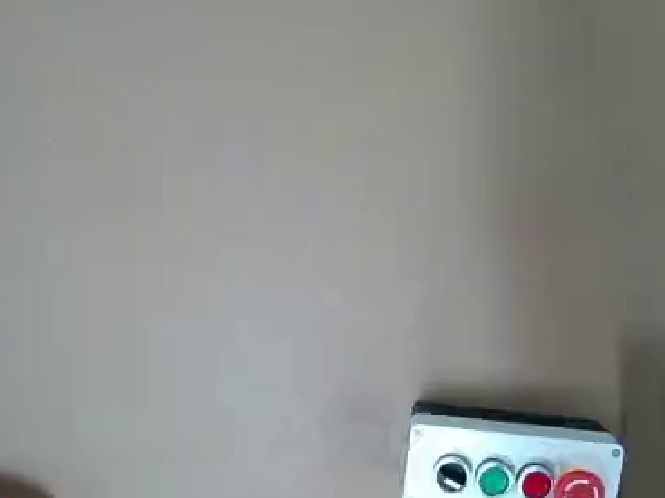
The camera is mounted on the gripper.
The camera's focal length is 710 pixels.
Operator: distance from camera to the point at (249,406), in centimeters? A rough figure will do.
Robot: 62 centimeters
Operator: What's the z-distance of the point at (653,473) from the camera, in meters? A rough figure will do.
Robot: 0.58 meters
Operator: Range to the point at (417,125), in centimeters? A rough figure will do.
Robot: 59 centimeters
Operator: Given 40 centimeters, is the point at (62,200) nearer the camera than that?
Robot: no
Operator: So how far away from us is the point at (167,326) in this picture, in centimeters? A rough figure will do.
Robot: 62 centimeters
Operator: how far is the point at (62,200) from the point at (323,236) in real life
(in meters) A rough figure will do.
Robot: 0.22 meters
